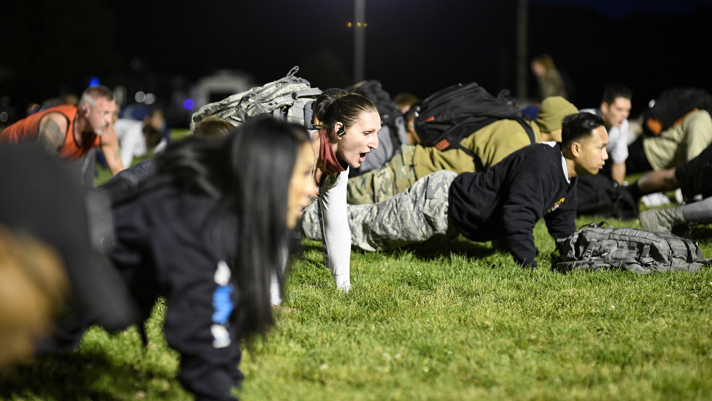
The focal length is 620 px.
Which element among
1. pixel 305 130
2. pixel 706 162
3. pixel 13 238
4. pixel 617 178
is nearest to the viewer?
pixel 13 238

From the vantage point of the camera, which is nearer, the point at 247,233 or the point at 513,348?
the point at 247,233

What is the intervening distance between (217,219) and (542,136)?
5.18 meters

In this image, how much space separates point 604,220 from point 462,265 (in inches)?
92.1

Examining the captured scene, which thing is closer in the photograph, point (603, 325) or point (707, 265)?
point (603, 325)

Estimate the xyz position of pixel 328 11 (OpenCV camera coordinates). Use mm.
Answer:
(-3160, -21853, 72125)

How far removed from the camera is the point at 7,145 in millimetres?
2105

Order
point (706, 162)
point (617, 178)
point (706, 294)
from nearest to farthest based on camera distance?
point (706, 294) < point (706, 162) < point (617, 178)

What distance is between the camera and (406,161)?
22.4 feet

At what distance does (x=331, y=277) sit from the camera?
5.00 m

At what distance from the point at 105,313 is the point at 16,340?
0.29 metres

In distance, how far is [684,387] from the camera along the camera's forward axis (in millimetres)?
2844

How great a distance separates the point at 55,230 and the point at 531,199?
3.68 metres

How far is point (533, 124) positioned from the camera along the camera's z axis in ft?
21.8

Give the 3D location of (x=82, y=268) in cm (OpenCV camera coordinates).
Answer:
(-91, 23, 206)

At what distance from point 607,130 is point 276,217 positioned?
6.70 meters

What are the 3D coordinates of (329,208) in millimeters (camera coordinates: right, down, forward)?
(-195, 57, 4516)

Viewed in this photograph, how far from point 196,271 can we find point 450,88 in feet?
17.1

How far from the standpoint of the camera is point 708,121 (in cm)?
801

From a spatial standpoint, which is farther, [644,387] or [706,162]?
[706,162]

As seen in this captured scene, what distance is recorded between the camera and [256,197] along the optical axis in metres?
2.16

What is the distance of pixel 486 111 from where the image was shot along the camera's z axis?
6504 millimetres

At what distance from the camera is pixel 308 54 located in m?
58.2
